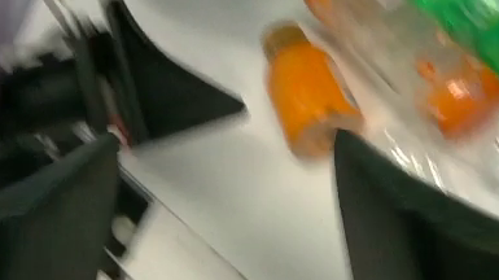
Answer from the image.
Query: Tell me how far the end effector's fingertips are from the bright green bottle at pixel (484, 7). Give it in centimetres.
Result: 25.3
